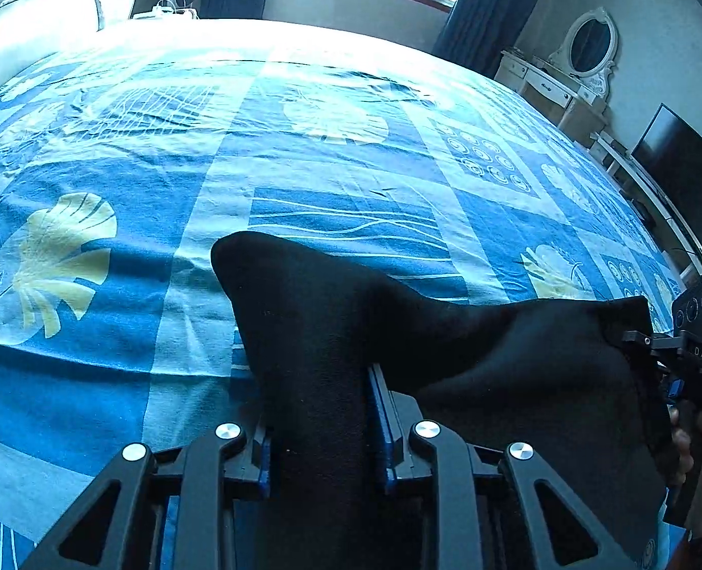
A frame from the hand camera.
Input: Measure the straight-line distance from the spot at pixel (279, 210) to the spot at pixel (518, 210). [meters]
Output: Approx. 0.269 metres.
Input: How far off is the spot at pixel (447, 351) from whoever took this picture? [meters]
Output: Approx. 0.139 metres.
Input: Which is nearest the camera out of the spot at pixel (279, 210) and the spot at pixel (518, 210)?
Output: The spot at pixel (279, 210).
Input: Find the real distance, not the image one, between the spot at pixel (447, 351) and the spot at pixel (492, 229). [meters]
Output: Approx. 0.178 metres.
Input: Find out if the spot at pixel (393, 425) is farther than 0.2 metres from the camera
Answer yes or no.
Output: No.
